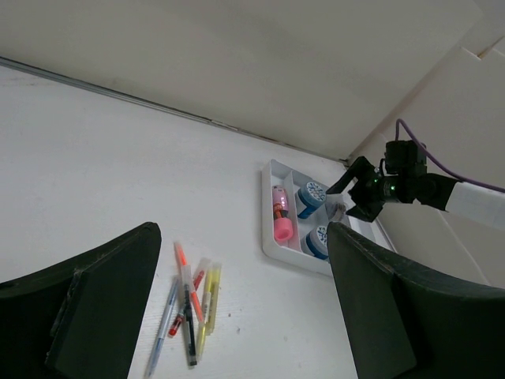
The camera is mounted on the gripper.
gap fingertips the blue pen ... 34 cm
